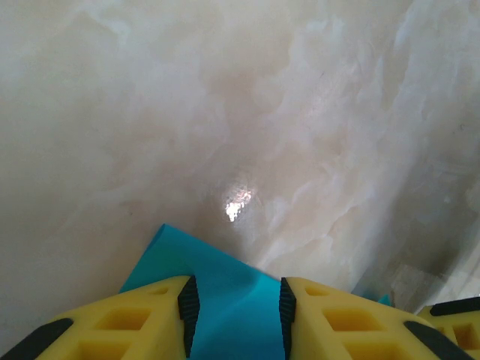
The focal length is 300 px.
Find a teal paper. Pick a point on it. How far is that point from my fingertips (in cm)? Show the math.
Where the fingertips would meet: pixel (237, 290), depth ≈ 9.4 cm
Teal paper: pixel (238, 326), depth ≈ 10.5 cm
Forward = object depth − fingertip depth = 10.5 − 9.4 = 1.1 cm
Right of the fingertips ≈ 0.1 cm
Down from the fingertips ≈ 1.7 cm
Straight-line distance = √(forward² + right² + down²) = √(1.1² + 0.1² + 1.7²) = 2.0 cm
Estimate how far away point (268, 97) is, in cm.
9.4
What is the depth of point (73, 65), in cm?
6.7
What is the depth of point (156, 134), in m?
0.08
